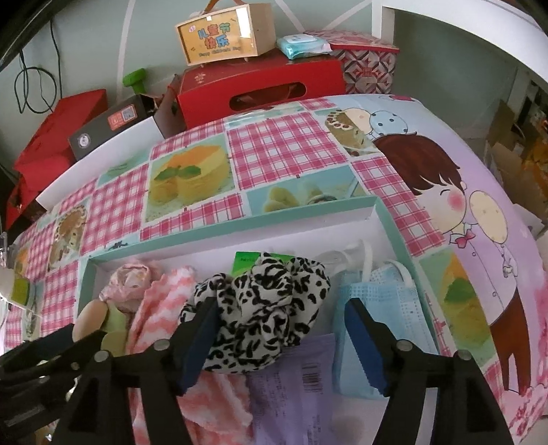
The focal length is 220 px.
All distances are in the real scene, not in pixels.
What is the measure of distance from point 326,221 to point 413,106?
0.30 metres

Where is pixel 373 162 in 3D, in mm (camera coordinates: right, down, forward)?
(110, -69, 227)

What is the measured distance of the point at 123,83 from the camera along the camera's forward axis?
0.42 m

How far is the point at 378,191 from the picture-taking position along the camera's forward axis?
0.20 meters

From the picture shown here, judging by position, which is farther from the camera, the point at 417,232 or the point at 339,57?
the point at 339,57

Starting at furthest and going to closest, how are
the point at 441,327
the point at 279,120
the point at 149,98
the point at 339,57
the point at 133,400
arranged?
the point at 339,57
the point at 149,98
the point at 279,120
the point at 441,327
the point at 133,400

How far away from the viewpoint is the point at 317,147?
0.819 ft

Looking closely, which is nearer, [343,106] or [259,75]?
[343,106]

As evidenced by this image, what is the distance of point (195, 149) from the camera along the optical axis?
0.926 feet

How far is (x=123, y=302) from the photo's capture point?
14.3 centimetres

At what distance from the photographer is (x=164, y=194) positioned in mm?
244

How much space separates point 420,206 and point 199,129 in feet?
1.03

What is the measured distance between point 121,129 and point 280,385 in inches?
17.77

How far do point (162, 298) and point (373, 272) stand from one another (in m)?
0.15

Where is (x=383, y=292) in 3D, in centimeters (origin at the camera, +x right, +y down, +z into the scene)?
(7.1, 4.4, 12.7)

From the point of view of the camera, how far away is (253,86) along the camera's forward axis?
0.37m

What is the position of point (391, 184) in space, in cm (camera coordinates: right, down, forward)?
(12.1, -4.2, 20.8)

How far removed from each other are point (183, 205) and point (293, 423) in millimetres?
223

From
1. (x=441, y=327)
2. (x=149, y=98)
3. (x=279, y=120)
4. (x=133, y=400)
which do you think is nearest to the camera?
(x=133, y=400)

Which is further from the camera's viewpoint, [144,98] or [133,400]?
[144,98]

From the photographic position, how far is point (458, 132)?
82.6 centimetres

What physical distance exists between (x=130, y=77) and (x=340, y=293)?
674 millimetres

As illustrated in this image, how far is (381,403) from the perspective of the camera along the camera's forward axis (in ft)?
0.34
